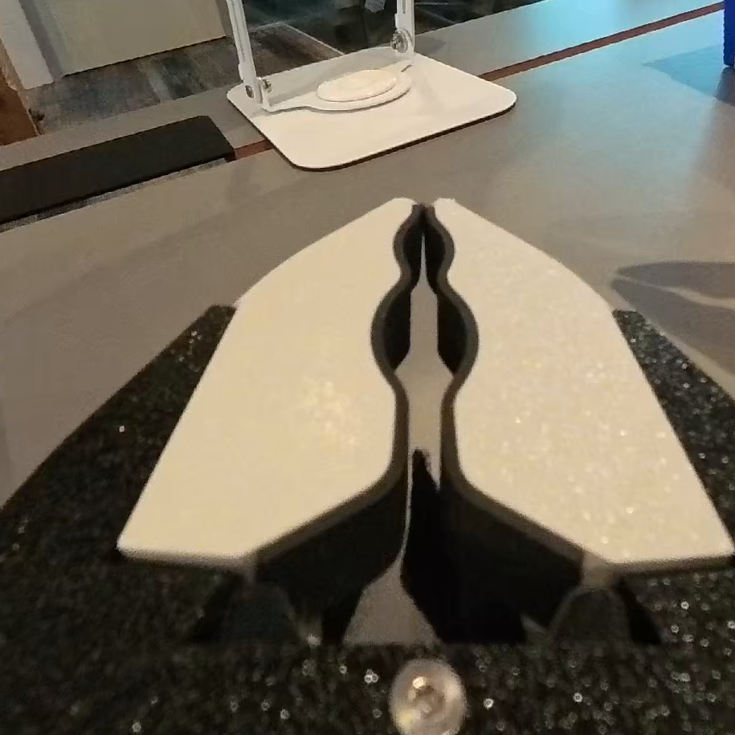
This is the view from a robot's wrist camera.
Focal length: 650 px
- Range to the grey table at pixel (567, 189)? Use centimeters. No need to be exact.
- ~32 centimeters
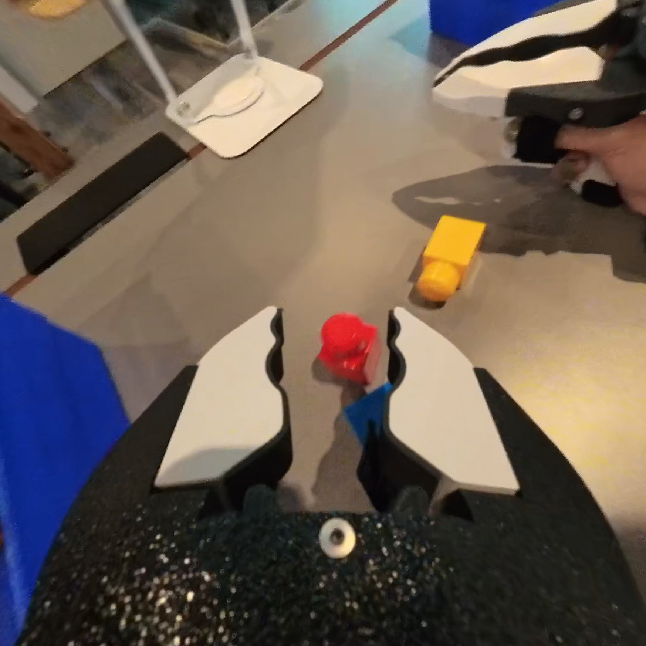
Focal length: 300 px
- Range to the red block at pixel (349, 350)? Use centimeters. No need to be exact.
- ~18 centimeters
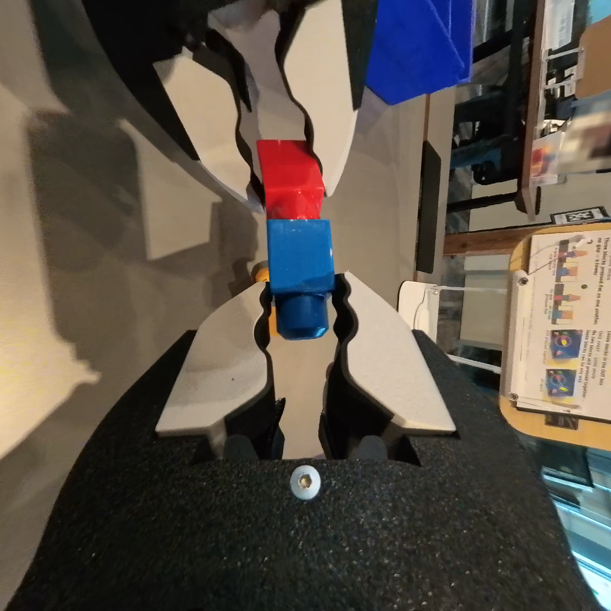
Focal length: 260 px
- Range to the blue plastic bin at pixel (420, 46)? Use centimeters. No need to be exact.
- ~27 centimeters
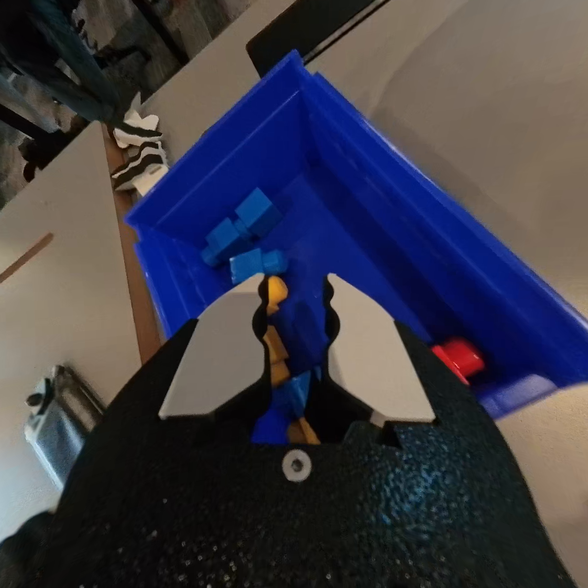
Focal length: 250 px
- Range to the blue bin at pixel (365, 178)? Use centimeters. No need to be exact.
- ~21 centimeters
